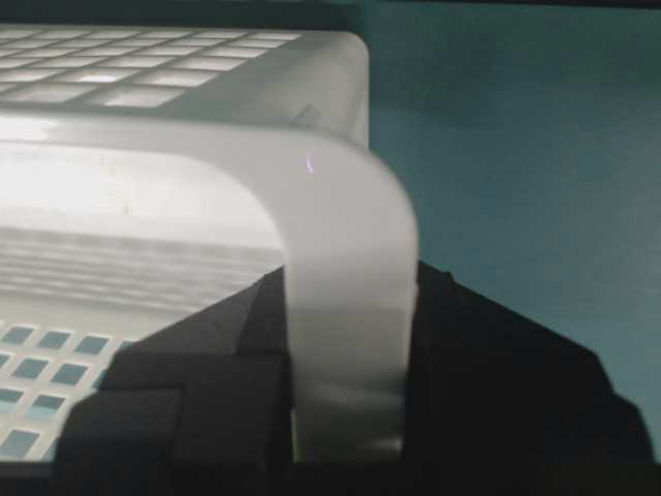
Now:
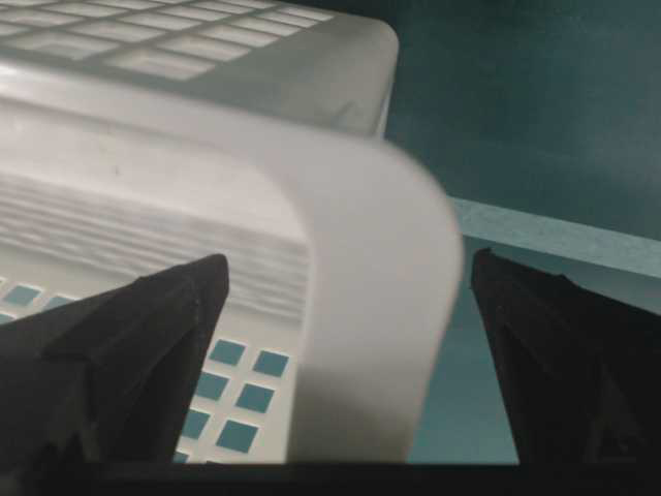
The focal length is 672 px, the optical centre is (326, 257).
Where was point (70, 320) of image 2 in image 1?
on the gripper
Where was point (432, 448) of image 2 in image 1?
out of view
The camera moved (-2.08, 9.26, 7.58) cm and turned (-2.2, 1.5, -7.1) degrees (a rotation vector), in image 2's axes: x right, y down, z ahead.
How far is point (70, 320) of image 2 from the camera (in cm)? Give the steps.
Match in image 1: it moves with the camera, so can't triangulate
Estimated depth ~ 9.7 cm
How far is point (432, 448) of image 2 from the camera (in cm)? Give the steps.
Match in image 1: out of view, so can't triangulate
Estimated depth ~ 24.8 cm
